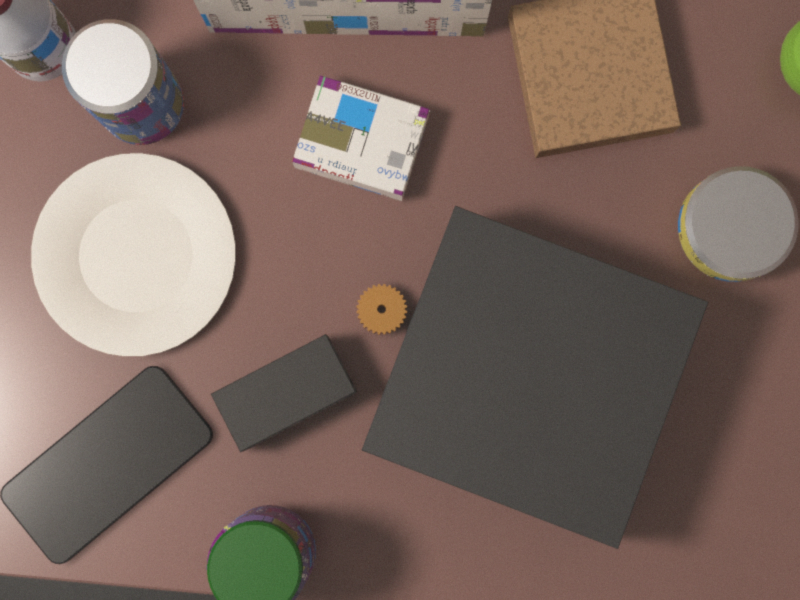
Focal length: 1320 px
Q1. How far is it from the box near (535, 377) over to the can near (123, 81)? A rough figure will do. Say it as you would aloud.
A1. Thirty-five centimetres.

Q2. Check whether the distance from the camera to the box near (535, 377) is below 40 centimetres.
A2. No.

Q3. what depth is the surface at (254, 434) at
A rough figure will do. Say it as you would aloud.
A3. Ninety-seven centimetres.

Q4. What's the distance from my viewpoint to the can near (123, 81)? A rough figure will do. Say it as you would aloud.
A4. Ninety-one centimetres.

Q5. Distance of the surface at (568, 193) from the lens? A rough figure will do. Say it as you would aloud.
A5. One hundred three centimetres.

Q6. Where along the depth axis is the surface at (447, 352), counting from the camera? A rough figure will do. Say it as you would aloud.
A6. Ninety-three centimetres.

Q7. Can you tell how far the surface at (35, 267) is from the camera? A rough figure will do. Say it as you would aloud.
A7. One hundred one centimetres.

